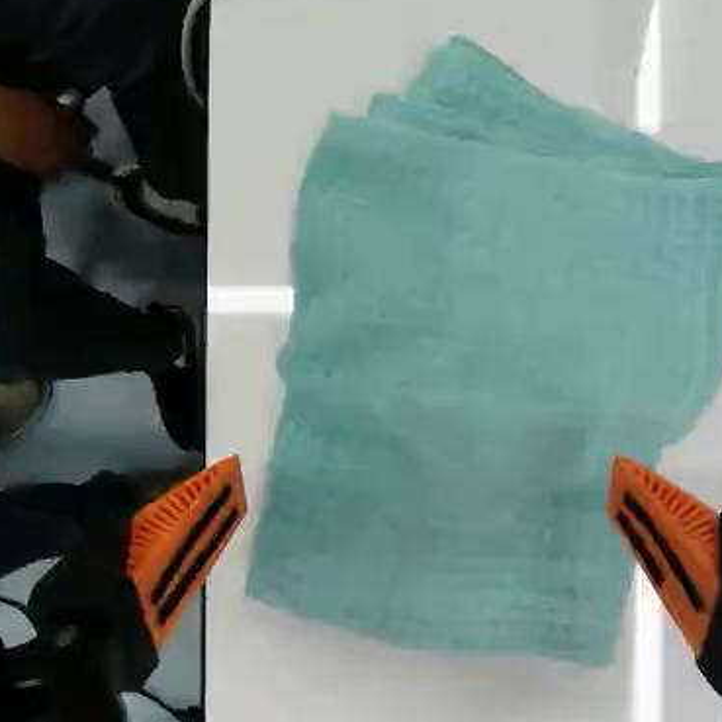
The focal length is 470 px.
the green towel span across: 0.171 m
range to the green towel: 0.191 m
